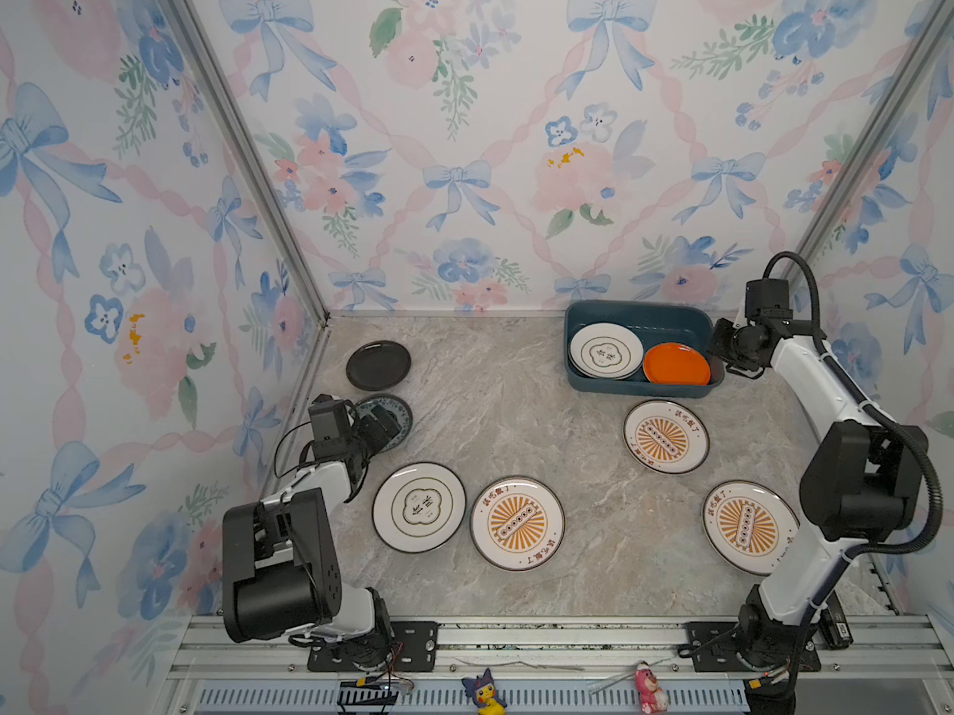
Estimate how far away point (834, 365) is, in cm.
58.6
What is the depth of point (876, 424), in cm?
50.6
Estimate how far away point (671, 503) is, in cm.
91.4
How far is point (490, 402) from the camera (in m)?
1.06
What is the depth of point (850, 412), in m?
0.53
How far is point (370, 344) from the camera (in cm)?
115.1
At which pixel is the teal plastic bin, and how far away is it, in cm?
(652, 321), 116.1 cm
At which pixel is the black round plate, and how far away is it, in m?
(380, 364), 1.114 m
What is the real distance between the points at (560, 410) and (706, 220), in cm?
54.1
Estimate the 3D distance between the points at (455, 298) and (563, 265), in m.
0.30
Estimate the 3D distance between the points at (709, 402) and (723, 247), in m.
0.37
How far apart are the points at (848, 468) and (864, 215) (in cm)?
69.7
